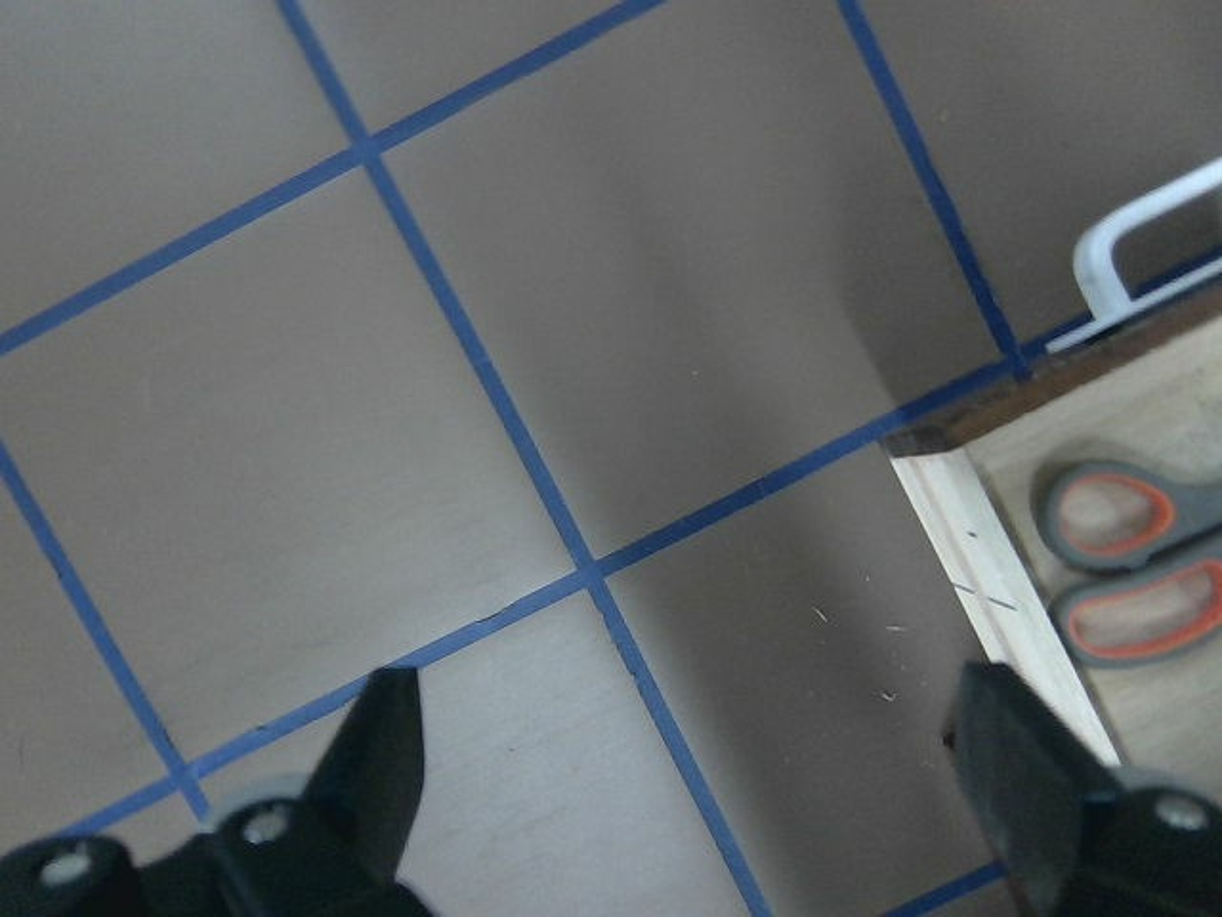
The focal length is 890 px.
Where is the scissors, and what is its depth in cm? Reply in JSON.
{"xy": [1110, 516], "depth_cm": 31.0}
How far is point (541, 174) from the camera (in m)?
0.417
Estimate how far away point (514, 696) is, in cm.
44.3
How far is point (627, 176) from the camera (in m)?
0.416
